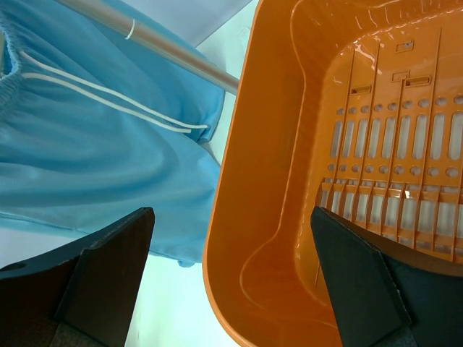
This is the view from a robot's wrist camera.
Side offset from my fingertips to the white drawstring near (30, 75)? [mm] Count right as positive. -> -256
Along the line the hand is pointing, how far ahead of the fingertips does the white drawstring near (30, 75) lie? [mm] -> 247
